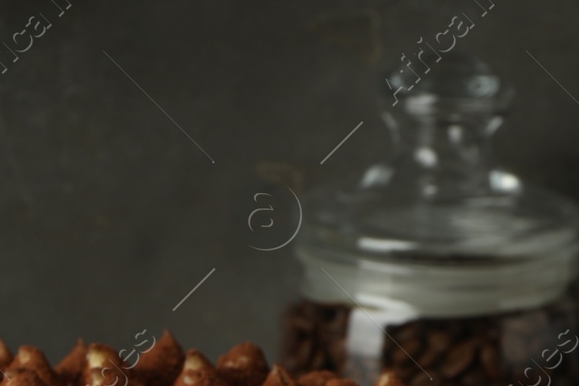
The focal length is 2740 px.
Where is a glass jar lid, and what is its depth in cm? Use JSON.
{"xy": [442, 212], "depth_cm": 82.2}
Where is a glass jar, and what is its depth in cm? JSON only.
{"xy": [455, 277], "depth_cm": 80.1}
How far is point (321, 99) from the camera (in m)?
0.889
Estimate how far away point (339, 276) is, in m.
0.816
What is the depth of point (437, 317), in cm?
80.4
